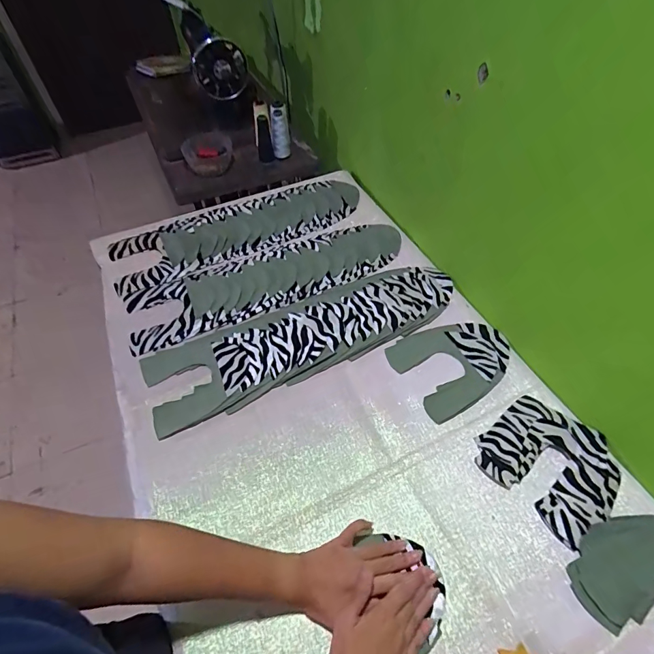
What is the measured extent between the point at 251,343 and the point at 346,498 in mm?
293

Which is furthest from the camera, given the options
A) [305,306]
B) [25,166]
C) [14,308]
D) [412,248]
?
[25,166]

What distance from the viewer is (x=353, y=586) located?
1.401ft

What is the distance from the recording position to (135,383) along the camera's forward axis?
2.064 feet

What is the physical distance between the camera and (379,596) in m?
0.433

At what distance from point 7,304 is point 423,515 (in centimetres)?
177.9

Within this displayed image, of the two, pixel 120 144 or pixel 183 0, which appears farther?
pixel 120 144

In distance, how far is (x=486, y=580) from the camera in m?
0.461

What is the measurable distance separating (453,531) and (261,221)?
0.693 metres

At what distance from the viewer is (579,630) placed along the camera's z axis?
42.9 centimetres

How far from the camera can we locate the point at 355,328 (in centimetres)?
68.4

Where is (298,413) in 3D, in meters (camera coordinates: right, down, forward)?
(-0.043, 0.131, 0.594)

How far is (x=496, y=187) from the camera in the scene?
623 millimetres

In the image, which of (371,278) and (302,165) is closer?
(371,278)

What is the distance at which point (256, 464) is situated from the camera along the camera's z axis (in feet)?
1.804

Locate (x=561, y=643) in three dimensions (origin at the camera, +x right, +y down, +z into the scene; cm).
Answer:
(25.5, 34.4, 42.3)

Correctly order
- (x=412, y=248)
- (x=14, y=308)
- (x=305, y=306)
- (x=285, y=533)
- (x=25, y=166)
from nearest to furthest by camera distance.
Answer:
1. (x=285, y=533)
2. (x=305, y=306)
3. (x=412, y=248)
4. (x=14, y=308)
5. (x=25, y=166)

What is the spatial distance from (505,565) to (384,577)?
152mm

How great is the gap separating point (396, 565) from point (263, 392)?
0.299 meters

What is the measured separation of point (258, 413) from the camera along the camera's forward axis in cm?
59.7

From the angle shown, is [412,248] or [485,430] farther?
[412,248]

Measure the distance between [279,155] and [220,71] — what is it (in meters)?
0.306

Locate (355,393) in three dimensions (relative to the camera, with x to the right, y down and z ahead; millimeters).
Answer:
(45, 104, 610)
